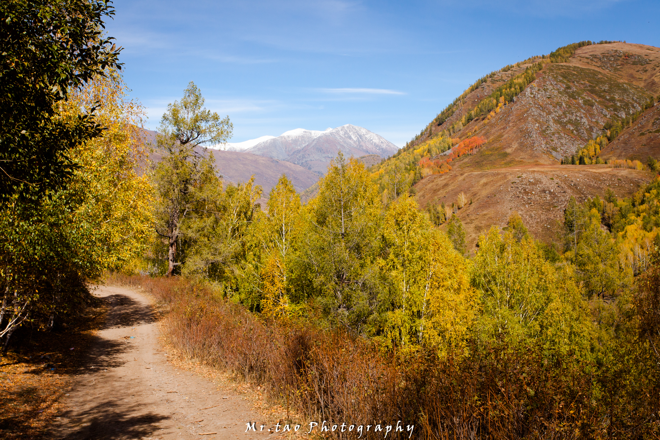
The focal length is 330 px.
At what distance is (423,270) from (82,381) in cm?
2119

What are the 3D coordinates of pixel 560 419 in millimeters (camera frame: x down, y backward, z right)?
(2970, -4891, 3439)

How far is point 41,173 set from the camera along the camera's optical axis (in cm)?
600

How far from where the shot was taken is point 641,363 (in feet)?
80.4

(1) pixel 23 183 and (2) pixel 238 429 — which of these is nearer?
(1) pixel 23 183

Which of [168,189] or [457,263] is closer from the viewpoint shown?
[168,189]

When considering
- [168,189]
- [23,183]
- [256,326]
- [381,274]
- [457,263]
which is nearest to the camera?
[23,183]

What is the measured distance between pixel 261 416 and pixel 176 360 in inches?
255

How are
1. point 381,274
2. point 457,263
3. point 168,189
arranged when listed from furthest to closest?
1. point 457,263
2. point 168,189
3. point 381,274

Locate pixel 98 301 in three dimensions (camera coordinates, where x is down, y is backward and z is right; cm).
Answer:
(580, -2325, -1640)

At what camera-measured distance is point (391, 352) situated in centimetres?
878

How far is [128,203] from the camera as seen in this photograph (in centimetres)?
1677

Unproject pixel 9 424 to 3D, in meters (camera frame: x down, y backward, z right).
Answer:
(4.23, -6.80, -6.64)

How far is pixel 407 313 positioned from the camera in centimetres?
2395

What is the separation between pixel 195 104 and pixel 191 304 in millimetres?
19085

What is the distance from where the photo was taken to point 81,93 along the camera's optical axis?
57.7ft

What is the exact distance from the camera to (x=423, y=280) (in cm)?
2477

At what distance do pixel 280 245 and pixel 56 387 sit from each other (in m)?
15.2

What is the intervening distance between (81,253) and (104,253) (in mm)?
2201

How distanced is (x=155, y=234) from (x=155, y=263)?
7.81 metres

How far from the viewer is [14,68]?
542 cm

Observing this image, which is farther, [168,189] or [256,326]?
[168,189]

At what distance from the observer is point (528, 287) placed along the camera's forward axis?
36125mm
